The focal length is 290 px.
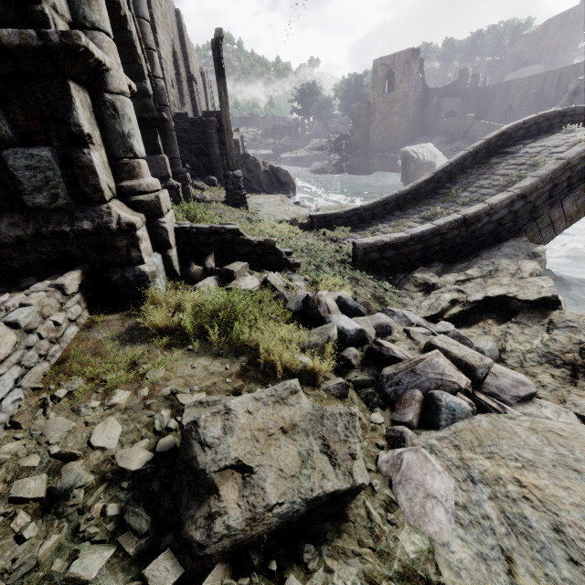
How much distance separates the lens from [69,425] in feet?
7.07

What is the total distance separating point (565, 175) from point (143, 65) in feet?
35.4

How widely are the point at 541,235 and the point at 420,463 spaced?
8593 mm

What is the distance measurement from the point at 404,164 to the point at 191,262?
92.8 feet

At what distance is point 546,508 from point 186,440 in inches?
96.2

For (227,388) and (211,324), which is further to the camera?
(211,324)

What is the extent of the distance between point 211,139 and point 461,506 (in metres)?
14.3

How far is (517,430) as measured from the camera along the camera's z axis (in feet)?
8.35

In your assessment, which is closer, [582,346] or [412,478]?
[412,478]

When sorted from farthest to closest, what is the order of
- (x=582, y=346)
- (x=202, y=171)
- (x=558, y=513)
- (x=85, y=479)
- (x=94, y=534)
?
1. (x=202, y=171)
2. (x=582, y=346)
3. (x=558, y=513)
4. (x=85, y=479)
5. (x=94, y=534)

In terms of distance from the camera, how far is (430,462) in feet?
7.38

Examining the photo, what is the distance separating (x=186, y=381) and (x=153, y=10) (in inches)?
565

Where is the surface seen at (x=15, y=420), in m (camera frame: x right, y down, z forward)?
(-2.03, 0.94, 2.14)

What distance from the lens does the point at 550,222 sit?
7.80 m

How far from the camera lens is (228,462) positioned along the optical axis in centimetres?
165

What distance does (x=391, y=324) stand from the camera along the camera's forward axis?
4020 mm

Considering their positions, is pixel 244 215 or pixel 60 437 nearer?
pixel 60 437

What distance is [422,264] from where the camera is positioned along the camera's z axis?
7.50m

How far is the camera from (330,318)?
148 inches

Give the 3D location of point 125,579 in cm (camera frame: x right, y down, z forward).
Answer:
(-84, 146, 148)

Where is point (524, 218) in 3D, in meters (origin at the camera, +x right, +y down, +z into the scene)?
(6.03, -1.91, 7.61)

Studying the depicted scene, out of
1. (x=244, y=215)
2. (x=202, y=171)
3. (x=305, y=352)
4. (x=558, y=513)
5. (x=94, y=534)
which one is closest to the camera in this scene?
(x=94, y=534)

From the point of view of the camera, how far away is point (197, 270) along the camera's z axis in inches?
181
